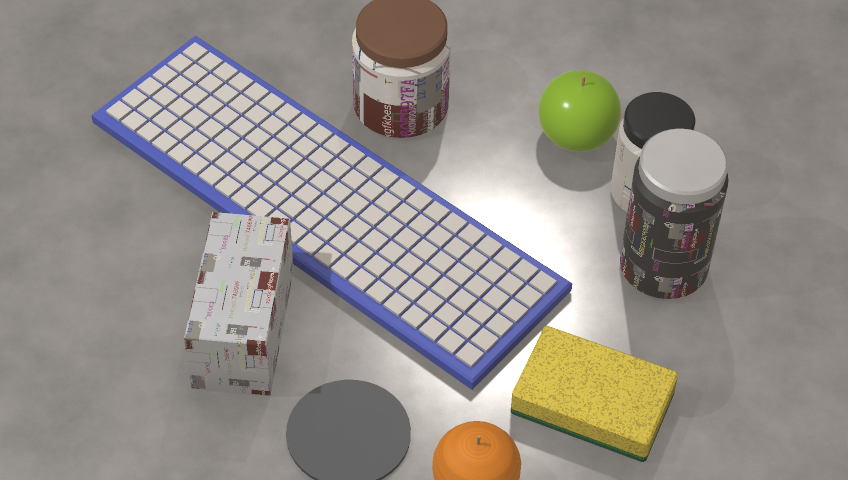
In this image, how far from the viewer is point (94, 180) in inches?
62.72

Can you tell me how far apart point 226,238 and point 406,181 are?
188 millimetres

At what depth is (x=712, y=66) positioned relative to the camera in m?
1.689

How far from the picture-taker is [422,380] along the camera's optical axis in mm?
1470

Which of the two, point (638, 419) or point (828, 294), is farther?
point (828, 294)

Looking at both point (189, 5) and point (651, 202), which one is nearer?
point (651, 202)

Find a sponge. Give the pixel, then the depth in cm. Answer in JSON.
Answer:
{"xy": [594, 393], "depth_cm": 143.0}

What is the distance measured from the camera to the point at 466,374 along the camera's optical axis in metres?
1.457

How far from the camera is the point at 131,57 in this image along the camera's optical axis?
66.32 inches

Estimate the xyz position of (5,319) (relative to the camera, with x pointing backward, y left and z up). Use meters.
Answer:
(-1.500, 0.341, -0.065)

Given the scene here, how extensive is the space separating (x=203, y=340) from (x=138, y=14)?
1.429 ft

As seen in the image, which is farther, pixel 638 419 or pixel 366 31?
pixel 366 31

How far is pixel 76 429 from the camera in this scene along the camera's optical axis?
1.436m

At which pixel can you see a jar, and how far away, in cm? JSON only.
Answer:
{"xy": [674, 213], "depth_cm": 143.0}

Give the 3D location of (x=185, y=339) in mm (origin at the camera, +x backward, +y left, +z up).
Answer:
(-1408, 182, -76)

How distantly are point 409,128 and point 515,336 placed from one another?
0.235 meters

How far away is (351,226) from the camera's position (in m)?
1.544

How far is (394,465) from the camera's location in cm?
141.6

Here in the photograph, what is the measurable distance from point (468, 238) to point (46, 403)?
369 millimetres
